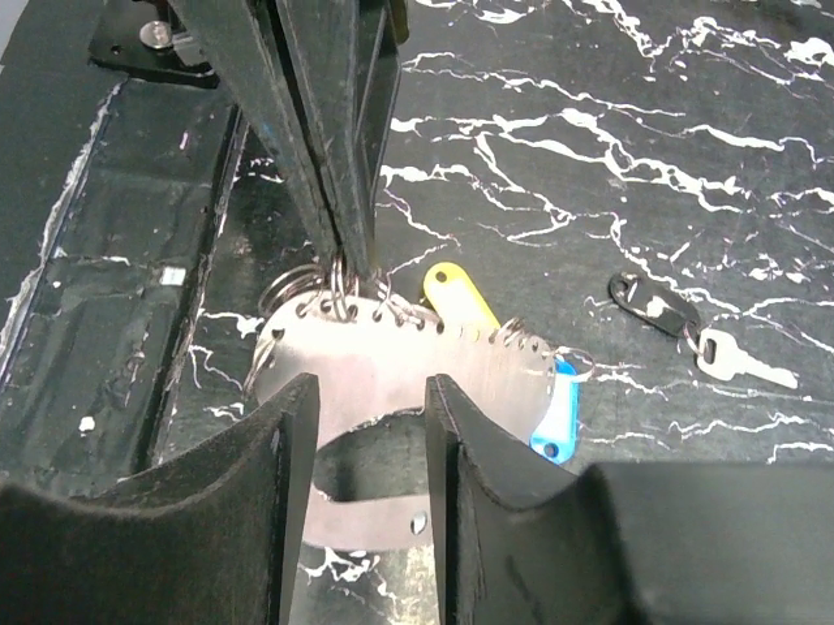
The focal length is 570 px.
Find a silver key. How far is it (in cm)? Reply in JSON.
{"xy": [733, 363], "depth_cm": 27.7}
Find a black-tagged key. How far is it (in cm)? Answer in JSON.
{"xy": [644, 298], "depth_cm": 28.5}
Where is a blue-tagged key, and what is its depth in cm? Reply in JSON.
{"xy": [553, 442], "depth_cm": 24.4}
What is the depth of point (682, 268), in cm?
29.7
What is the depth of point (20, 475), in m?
0.223
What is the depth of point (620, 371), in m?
0.270
